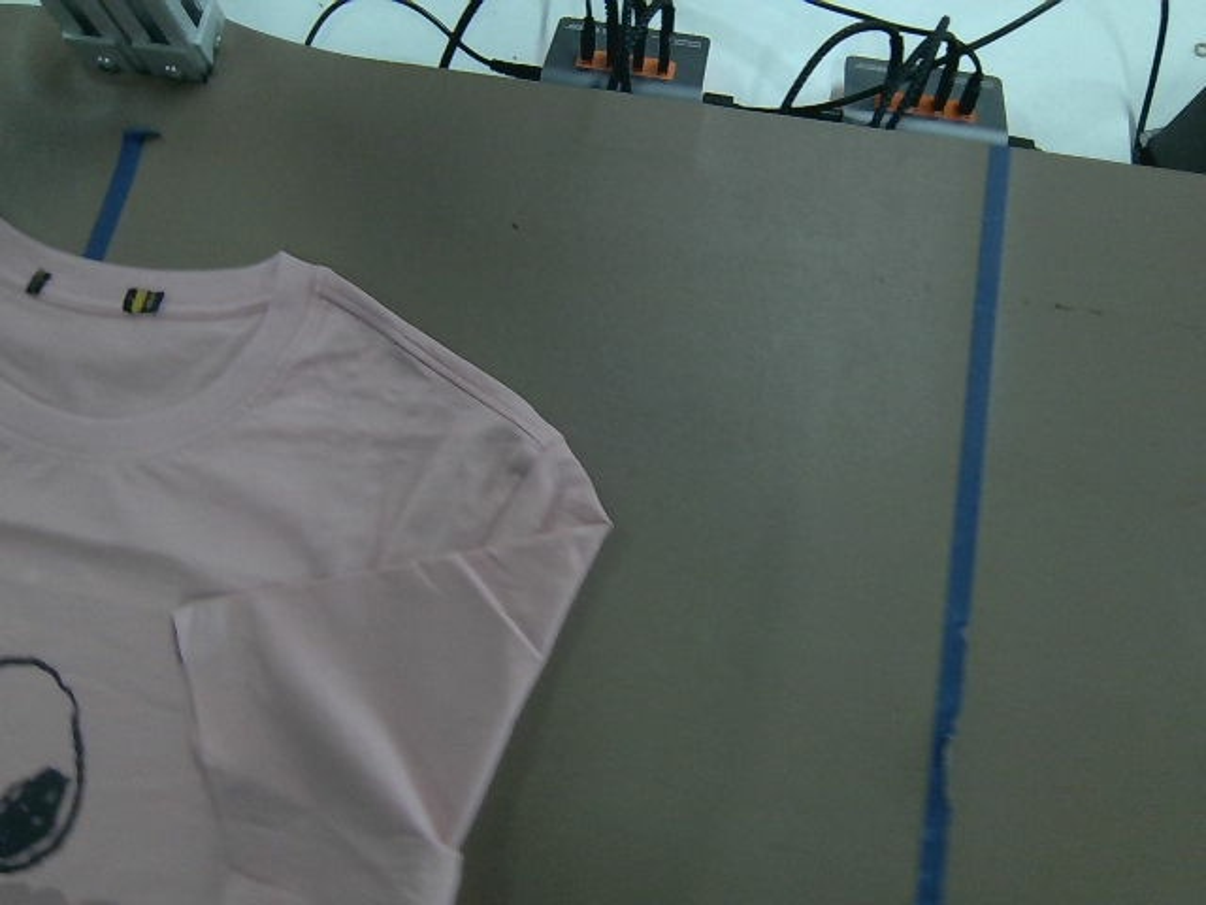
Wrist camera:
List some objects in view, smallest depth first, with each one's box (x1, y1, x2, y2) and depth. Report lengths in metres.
1. light pink t-shirt: [0, 221, 609, 905], 0.359 m
2. blue tape strip: [916, 147, 1010, 905], 0.393 m
3. blue tape strip: [83, 128, 158, 260], 0.407 m
4. gray power strip: [842, 57, 1008, 145], 0.487 m
5. gray power strip: [541, 17, 710, 102], 0.518 m

